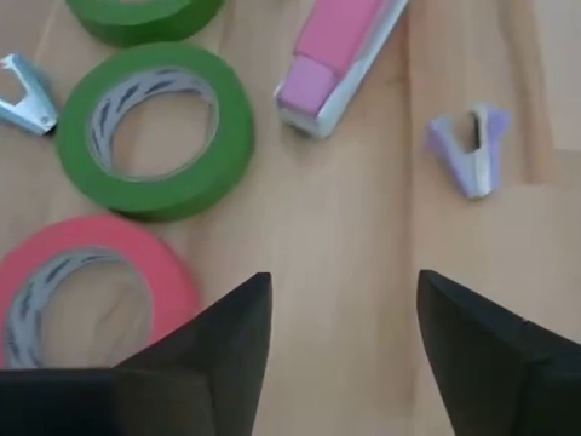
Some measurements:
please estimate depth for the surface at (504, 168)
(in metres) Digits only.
0.244
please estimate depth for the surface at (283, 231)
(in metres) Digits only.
0.244
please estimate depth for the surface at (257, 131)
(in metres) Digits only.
0.266
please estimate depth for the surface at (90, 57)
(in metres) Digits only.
0.295
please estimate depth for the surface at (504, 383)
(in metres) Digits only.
0.065
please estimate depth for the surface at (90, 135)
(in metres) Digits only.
0.248
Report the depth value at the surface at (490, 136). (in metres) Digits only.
0.230
